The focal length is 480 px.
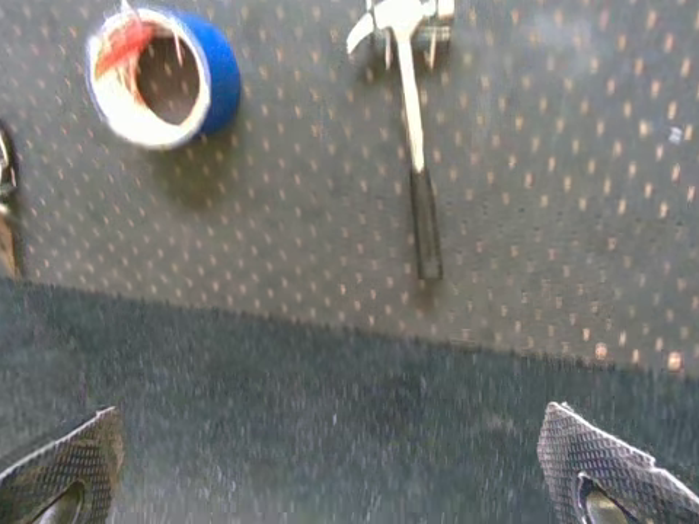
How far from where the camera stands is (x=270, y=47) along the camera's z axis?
342 mm

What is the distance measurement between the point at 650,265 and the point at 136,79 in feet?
1.331

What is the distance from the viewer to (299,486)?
29.2cm

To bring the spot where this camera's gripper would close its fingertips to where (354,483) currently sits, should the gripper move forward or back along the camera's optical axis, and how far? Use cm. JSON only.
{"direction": "forward", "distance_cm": 19.6}

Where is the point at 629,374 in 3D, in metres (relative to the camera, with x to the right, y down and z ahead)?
(0.221, 0.089, 0.380)

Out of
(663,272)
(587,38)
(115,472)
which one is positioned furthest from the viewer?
(663,272)

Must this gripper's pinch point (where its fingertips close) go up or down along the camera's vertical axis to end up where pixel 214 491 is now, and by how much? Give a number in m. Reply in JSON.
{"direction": "down", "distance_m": 0.109}

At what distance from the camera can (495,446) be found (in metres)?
0.320

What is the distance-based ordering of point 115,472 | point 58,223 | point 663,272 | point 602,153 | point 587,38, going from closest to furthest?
point 115,472 < point 587,38 < point 602,153 < point 663,272 < point 58,223

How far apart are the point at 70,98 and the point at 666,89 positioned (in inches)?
17.23

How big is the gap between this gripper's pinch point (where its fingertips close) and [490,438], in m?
0.263

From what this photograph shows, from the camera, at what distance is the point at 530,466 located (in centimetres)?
30.8

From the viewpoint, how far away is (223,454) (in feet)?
1.016

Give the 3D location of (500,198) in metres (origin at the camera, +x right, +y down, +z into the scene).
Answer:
(0.110, -0.046, 0.353)

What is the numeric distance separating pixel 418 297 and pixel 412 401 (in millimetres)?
86

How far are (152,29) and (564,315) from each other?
0.371m

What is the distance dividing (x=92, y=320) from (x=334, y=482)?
10.66 inches

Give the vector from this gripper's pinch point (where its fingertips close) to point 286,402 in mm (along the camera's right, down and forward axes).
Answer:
(-43, 72, 250)

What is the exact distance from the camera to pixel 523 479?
0.299 meters

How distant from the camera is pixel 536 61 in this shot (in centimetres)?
31.5

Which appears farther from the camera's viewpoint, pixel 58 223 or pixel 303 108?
pixel 58 223

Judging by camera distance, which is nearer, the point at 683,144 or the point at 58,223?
the point at 683,144

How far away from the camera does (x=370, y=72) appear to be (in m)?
0.336

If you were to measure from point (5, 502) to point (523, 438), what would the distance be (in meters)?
0.322

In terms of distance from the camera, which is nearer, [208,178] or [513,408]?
[513,408]

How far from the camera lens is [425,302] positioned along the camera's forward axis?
0.398 meters

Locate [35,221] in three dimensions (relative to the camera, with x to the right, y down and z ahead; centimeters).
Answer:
(-29.8, -3.8, 44.1)
